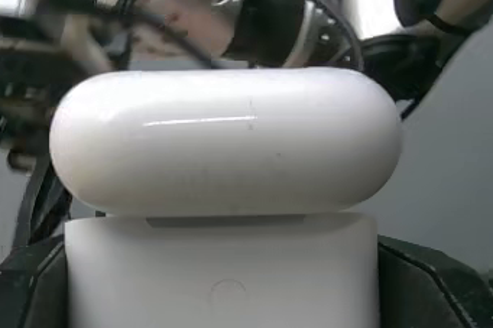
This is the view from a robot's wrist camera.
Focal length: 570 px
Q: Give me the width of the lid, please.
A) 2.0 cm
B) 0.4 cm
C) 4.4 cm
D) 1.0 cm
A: A
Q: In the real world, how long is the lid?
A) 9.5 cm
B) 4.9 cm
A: B
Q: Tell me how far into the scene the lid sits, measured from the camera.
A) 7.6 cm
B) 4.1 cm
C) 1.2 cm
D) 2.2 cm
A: A
